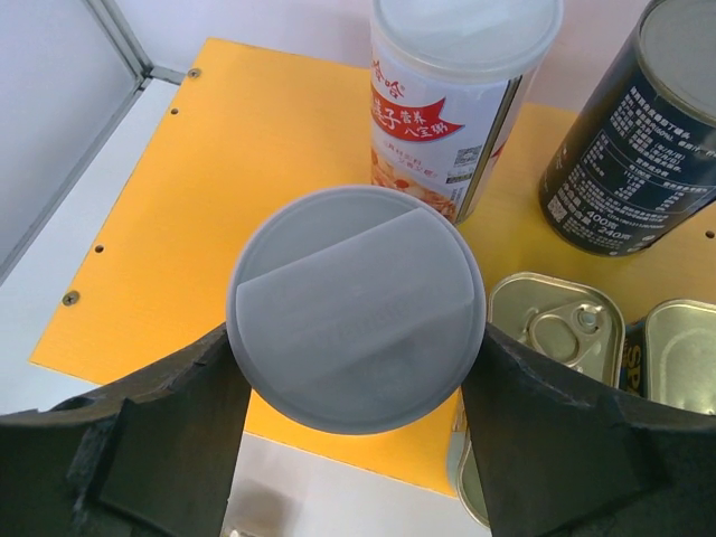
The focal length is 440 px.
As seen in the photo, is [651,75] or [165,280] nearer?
[651,75]

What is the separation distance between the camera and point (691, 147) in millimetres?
158

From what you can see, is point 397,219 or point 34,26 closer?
point 397,219

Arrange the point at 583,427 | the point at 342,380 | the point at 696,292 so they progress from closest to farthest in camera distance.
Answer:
the point at 583,427, the point at 342,380, the point at 696,292

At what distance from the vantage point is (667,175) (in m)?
0.173

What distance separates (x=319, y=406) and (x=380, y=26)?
12.4cm

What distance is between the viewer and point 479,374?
0.394ft

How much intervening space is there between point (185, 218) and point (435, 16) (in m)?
0.178

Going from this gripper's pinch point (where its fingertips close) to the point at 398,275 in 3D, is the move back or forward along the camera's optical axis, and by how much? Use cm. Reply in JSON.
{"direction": "back", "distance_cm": 3.7}

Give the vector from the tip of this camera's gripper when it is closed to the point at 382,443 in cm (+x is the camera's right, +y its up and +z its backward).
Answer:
(1.2, -6.8, -6.2)

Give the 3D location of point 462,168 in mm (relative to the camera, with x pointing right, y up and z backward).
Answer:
(44, 44, -192)

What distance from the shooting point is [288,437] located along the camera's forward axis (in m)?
0.212

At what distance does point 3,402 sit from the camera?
55.9cm

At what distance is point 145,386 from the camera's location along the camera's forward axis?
0.276 feet

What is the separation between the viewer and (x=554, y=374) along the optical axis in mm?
90

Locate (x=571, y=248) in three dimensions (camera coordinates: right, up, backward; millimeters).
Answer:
(118, 11, -246)

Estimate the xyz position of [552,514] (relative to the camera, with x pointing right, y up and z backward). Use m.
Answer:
(0.034, -0.044, -0.078)

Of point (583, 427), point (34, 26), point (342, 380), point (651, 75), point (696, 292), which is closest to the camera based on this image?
point (583, 427)

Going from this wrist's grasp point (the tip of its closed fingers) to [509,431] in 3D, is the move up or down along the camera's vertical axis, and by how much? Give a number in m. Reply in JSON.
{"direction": "down", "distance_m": 0.019}

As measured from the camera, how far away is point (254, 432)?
0.701 feet

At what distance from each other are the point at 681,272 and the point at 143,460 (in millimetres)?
274

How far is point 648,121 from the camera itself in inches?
6.43

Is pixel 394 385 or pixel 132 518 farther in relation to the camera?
pixel 394 385

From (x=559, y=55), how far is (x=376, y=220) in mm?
471

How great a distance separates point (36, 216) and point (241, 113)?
24.19 inches

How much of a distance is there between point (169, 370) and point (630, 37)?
0.650ft

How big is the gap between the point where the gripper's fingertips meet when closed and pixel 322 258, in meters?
0.042
